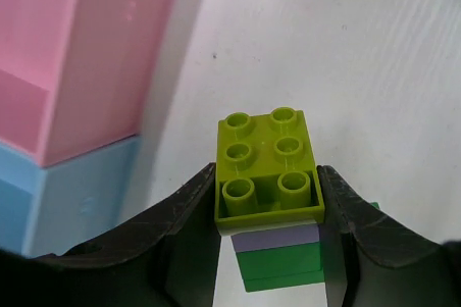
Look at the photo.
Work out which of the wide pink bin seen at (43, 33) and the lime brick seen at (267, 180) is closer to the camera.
the lime brick

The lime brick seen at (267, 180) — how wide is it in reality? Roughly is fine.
3 cm

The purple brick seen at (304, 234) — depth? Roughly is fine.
13 cm

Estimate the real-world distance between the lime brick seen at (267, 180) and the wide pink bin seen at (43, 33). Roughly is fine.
21 cm

